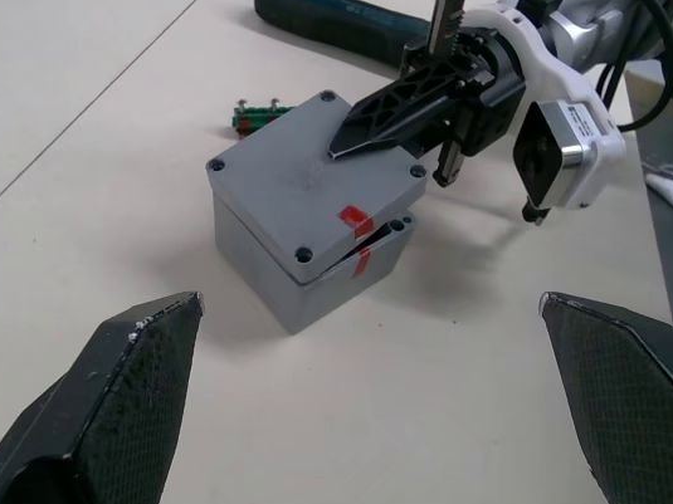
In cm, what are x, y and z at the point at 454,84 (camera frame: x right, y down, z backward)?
(5.6, -7.9, -23.9)

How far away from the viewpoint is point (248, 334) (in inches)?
9.53

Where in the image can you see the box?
[301, 254]

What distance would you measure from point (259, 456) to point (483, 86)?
19.7 cm

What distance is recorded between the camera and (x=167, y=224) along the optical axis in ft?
0.90

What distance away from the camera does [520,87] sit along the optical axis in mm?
250

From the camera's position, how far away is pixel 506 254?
1.021 feet

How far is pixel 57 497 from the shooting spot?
2.16 inches

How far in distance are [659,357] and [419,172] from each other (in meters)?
0.17

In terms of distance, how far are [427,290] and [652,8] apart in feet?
0.64

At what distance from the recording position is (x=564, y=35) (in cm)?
27.2

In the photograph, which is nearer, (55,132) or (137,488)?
(137,488)

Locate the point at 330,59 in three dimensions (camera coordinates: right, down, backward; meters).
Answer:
(-0.006, -0.156, -0.407)

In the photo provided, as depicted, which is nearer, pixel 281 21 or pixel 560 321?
pixel 560 321

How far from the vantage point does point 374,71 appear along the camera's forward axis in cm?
41.2

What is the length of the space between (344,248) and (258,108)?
15.4cm

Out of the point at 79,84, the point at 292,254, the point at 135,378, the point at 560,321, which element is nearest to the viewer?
the point at 135,378

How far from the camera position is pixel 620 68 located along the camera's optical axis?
304 millimetres
